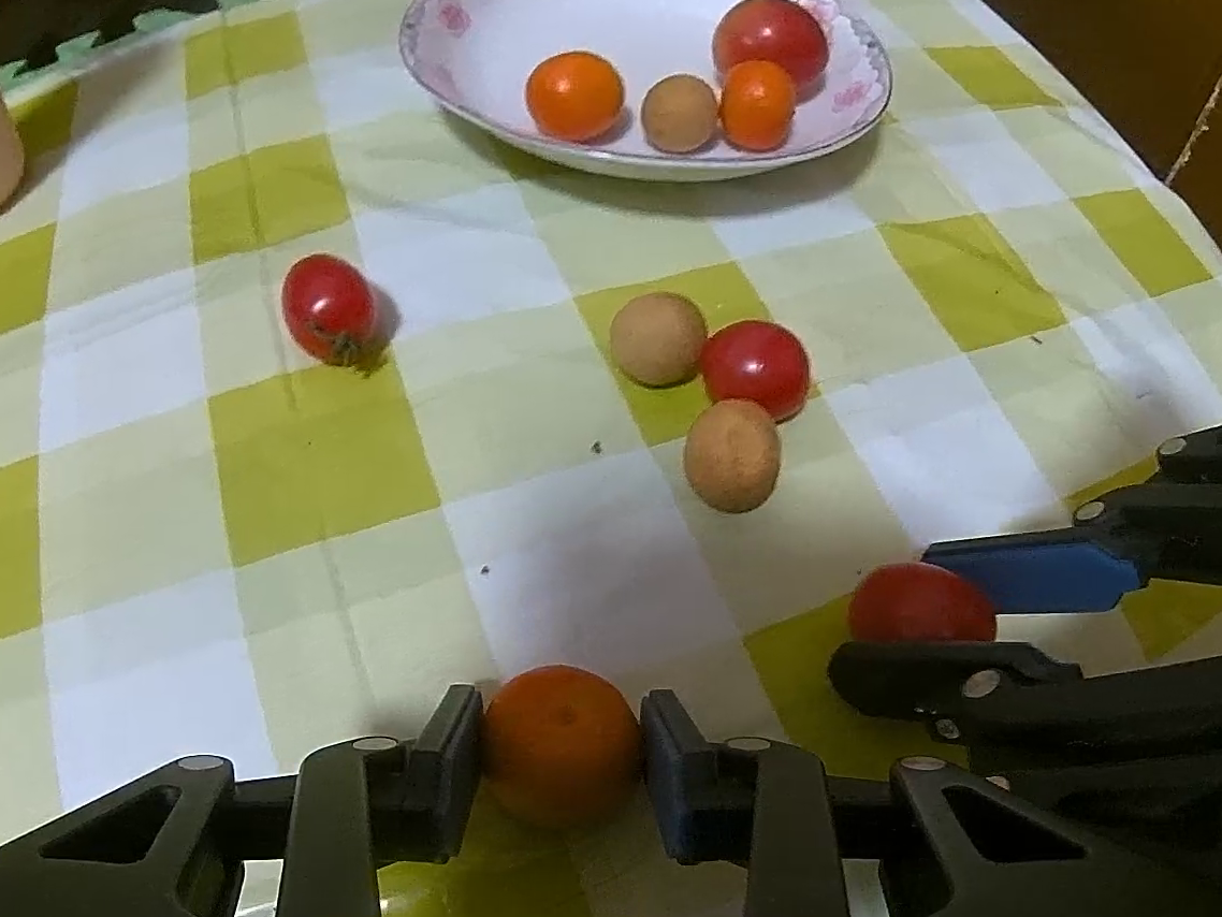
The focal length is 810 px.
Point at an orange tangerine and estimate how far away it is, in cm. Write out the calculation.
Location: (561, 742)
Endpoints: (562, 665), (562, 827)
Span in pixels = 827 − 665 = 162 px
True span ≈ 3.0 cm
Distance = focal length × true span / span in pixels = 810 × 3.0 / 162 = 15.0 cm
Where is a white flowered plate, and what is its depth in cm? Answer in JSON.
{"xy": [485, 0], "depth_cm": 28.4}
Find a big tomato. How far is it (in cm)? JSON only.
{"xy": [771, 39], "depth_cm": 24.4}
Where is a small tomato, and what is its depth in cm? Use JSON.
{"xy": [329, 304], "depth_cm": 20.4}
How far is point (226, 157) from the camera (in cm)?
26.3
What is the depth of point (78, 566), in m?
0.18
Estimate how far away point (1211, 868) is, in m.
0.07
